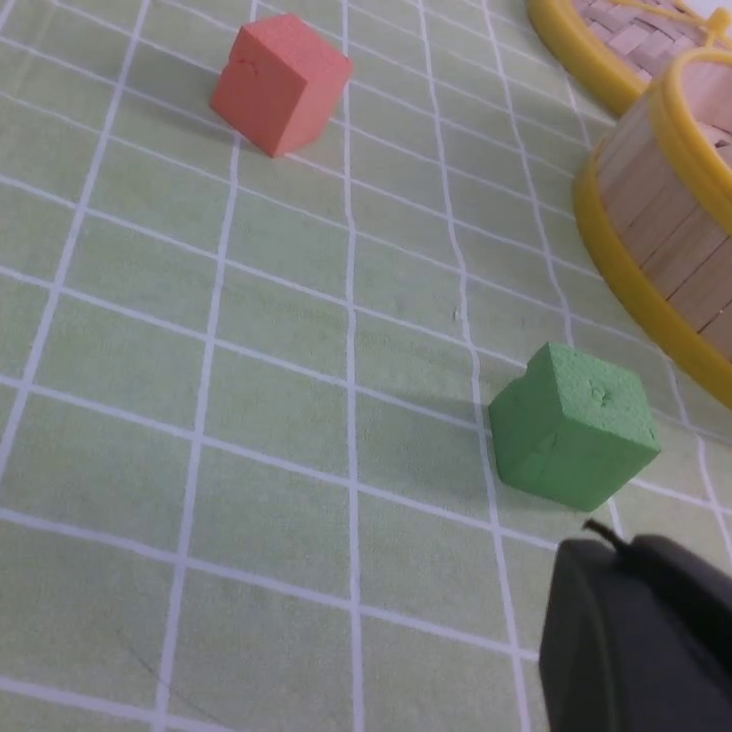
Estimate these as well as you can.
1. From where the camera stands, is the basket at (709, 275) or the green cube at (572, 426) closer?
The green cube is nearer the lens.
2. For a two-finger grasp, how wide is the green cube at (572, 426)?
About 5.1 cm.
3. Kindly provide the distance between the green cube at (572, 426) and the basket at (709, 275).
Just about 13.9 cm.
